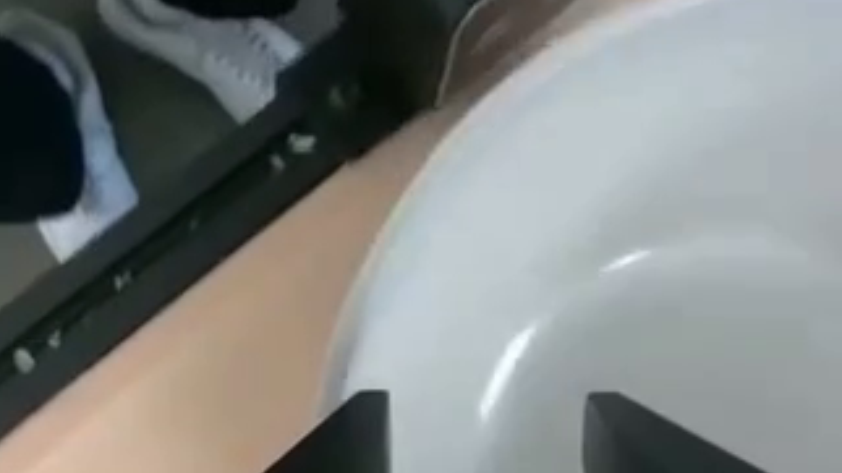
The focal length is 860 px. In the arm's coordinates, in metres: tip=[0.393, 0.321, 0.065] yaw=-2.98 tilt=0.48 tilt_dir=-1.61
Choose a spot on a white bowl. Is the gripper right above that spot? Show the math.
White bowl: pixel (806, 215)
Spot straight below the gripper: (463, 409)
Offset right in the image ~ 0.059 m
Offset up in the image ~ 0.033 m
Image right, in the arm's axes = (cos(yaw), sin(yaw)) = (cos(-2.98), sin(-2.98)) = (-0.987, -0.161)
Image up, in the arm's axes = (-sin(yaw), cos(yaw)) = (0.161, -0.987)
Move = offset right * image right + offset up * image up = 0.059 * (-0.987, -0.161) + 0.033 * (0.161, -0.987) = (-0.053, -0.042) m
New position = tip + move = (0.393, 0.321) + (-0.053, -0.042) = (0.340, 0.279) m
Distance to move = sqrt((-0.053)**2 + (-0.042)**2) = 0.068 m
Lined up (within 0.02 m)? 0.068 >= 0.02, so no
